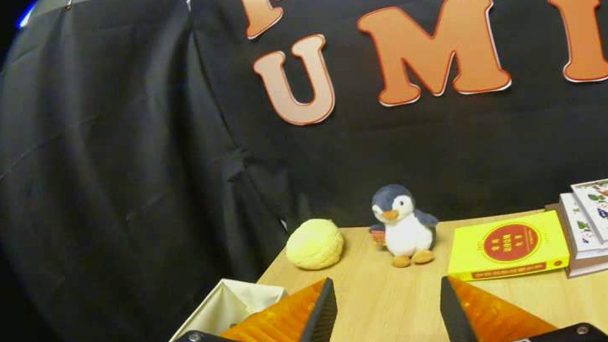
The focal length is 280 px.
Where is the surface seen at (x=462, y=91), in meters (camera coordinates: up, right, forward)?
(0.240, 0.393, 0.598)

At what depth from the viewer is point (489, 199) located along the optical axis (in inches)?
26.96

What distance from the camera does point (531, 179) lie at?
57.8 cm

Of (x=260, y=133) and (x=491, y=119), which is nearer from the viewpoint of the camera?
(x=491, y=119)

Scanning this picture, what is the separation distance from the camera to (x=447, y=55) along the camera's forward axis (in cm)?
57.3

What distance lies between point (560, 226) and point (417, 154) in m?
0.469

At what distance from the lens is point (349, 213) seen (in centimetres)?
105.8

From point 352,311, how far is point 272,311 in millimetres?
516

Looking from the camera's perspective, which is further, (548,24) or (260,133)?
(260,133)

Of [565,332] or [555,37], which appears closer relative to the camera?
[565,332]

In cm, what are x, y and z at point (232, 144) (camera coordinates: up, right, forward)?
(12.7, -31.6, 118.4)

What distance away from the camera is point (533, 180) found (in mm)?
576

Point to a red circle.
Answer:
[508,246]

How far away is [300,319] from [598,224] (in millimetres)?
593

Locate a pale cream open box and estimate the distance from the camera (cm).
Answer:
(232, 302), 57.5 cm

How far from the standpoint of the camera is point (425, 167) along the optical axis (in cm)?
76.8

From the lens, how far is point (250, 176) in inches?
47.95

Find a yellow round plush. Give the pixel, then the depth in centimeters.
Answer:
(315, 244), 71.0 centimeters

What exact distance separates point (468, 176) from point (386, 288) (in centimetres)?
43.6

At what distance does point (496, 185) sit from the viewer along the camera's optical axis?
651mm

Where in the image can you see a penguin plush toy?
(404,226)
